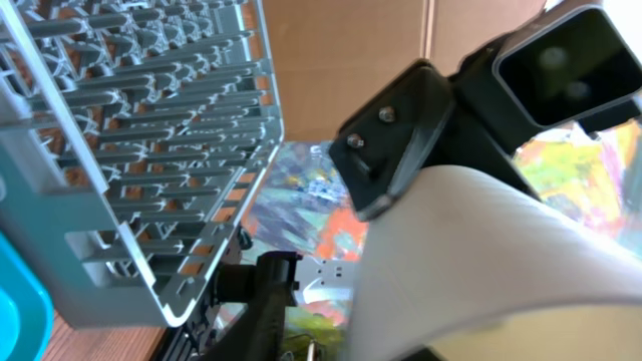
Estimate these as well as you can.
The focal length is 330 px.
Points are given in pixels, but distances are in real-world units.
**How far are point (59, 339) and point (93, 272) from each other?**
Around 3.6 inches.

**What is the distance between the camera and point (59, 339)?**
Roughly 11.8 inches from the viewpoint.

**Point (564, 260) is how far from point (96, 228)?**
Close to 11.2 inches.

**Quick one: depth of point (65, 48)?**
Maybe 12.0 inches.

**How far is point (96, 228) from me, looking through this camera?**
About 9.6 inches.

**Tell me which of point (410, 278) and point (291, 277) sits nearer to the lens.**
Point (410, 278) sits closer.

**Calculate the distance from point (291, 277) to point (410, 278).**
About 17.0 inches apart.

